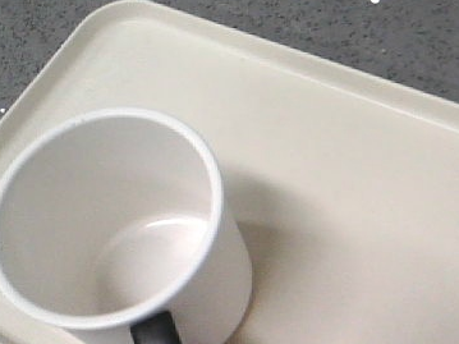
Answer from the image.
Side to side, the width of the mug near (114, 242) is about 11.8cm.
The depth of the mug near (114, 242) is 32.3cm.
